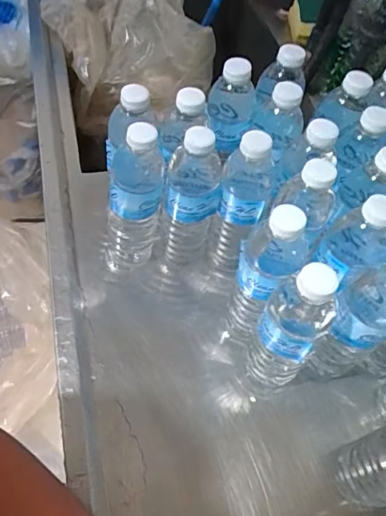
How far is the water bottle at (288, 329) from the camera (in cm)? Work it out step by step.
Edge pixels: (329, 266), (247, 390)
True size ≈ 14.9 cm
Apparent size = √((329 − 247)² + (390 − 266)²) = 149 px
Focal length ≈ 460 px
Depth = focal length × true size / apparent size = 460 × 14.9 / 149 = 46.0 cm
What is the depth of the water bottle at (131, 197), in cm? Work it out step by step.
Edge pixels: (140, 121), (131, 270)
True size ≈ 17.6 cm
Apparent size = √((140 − 131)² + (270 − 121)²) = 149 px
Depth = focal length × true size / apparent size = 460 × 17.6 / 149 = 54.3 cm
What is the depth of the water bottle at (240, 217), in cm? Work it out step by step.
Edge pixels: (252, 130), (222, 287)
True size ≈ 18.8 cm
Apparent size = √((252 − 222)² + (287 − 130)²) = 160 px
Depth = focal length × true size / apparent size = 460 × 18.8 / 160 = 54.0 cm
